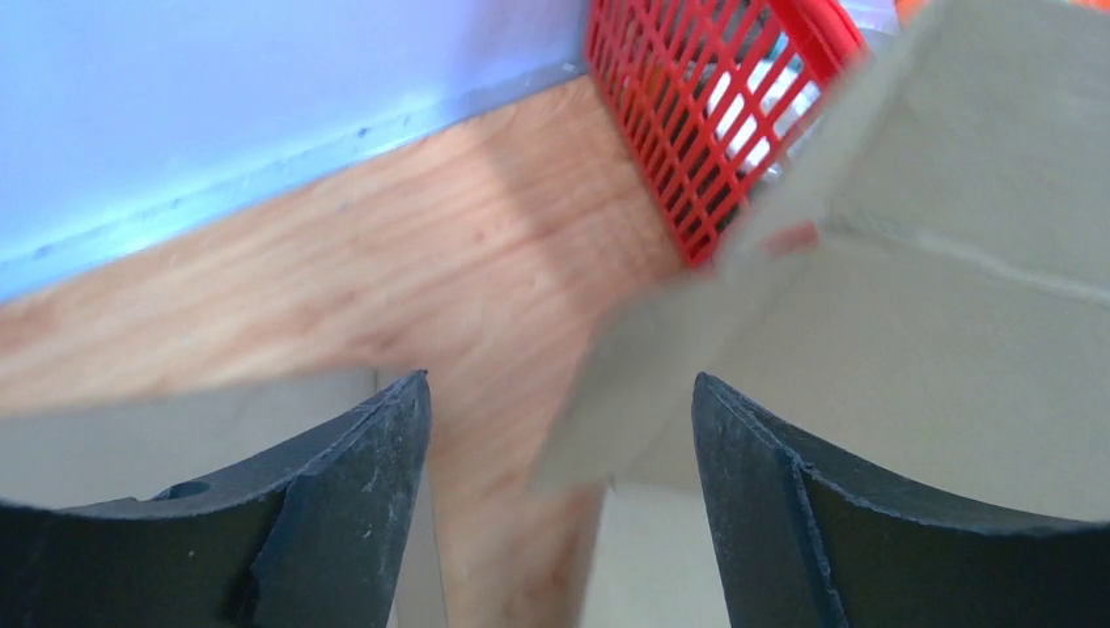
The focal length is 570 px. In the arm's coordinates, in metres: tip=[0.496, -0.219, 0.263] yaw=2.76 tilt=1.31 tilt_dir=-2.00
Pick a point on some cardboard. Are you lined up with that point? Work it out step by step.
Cardboard: at (105, 452)
Going straight down, the gripper lands at: (494, 493)
Error right in the image ≈ -0.230 m
Error up in the image ≈ 0.015 m
Image right, in the arm's axes = (cos(yaw), sin(yaw)) = (cos(2.76), sin(2.76)) = (-0.928, 0.372)
Image up, in the arm's axes = (-sin(yaw), cos(yaw)) = (-0.372, -0.928)
Move = error right × image right + error up × image up = -0.230 × (-0.928, 0.372) + 0.015 × (-0.372, -0.928) = (0.208, -0.099) m
New position = tip + move = (0.496, -0.219) + (0.208, -0.099) = (0.704, -0.318) m
Distance to move = √(0.208² + (-0.099)²) = 0.230 m
Lined up (within 0.02 m)? 0.230 ≥ 0.02, so no
